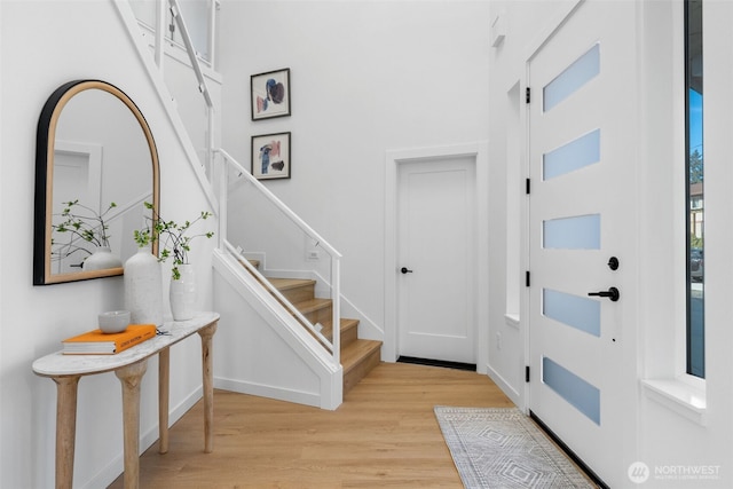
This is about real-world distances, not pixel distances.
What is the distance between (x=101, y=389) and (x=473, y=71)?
3.64m

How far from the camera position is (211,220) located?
111 inches

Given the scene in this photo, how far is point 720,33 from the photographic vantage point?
1.14 metres

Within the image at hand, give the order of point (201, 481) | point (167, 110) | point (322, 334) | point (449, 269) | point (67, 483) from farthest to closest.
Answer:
point (449, 269) → point (322, 334) → point (167, 110) → point (201, 481) → point (67, 483)

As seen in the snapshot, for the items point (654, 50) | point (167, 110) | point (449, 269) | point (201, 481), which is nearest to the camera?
point (654, 50)

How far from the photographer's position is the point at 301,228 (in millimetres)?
2920

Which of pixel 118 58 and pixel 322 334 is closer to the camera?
pixel 118 58

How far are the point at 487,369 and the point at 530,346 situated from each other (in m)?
0.90

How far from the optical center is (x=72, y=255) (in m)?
1.50

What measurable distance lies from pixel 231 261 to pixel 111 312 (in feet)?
4.27

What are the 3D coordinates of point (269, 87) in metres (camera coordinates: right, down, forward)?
(-1.10, -1.79, 4.09)

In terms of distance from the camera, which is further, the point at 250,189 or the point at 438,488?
the point at 250,189

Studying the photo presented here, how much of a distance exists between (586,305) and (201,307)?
8.22 feet

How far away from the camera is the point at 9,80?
1.23 m

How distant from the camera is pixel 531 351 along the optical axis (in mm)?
2428

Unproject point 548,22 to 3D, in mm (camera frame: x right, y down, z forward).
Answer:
(1105, -1353, 2186)

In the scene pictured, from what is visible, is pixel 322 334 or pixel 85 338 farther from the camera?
pixel 322 334

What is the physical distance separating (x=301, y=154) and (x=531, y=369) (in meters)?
3.01

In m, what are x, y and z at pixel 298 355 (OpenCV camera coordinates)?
(-0.49, 0.80, 2.60)

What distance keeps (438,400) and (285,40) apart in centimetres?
399

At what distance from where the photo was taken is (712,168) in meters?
1.18

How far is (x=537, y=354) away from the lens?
235 centimetres

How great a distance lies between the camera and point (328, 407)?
8.21ft
